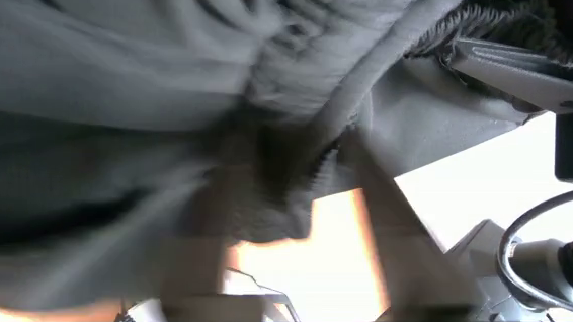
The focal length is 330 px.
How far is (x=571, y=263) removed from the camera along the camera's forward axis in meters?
0.39

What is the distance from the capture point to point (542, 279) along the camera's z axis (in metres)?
0.40

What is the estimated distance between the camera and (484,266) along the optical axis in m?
0.44

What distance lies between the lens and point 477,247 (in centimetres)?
45.6

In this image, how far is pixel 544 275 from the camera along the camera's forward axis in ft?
1.31

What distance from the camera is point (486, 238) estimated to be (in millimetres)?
467
